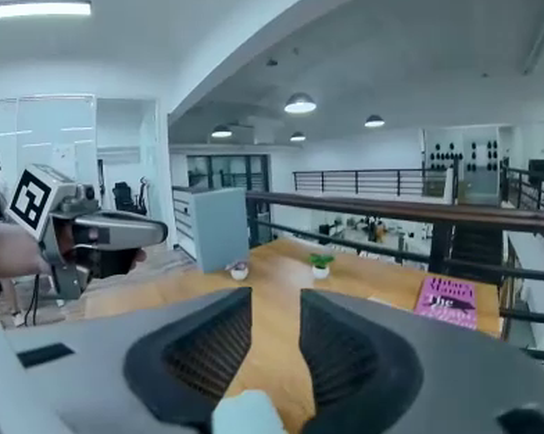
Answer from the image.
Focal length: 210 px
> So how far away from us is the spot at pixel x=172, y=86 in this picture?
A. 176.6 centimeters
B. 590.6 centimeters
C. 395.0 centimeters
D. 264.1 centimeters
D
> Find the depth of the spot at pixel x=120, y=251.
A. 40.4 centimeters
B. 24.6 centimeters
B
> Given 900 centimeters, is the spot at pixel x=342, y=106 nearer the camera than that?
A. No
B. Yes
B
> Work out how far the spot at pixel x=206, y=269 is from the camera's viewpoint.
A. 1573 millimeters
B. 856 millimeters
B
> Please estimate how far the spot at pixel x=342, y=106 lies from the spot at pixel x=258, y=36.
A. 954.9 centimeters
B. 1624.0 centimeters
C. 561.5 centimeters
C
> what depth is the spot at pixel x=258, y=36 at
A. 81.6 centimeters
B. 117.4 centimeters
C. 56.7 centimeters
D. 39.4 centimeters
B
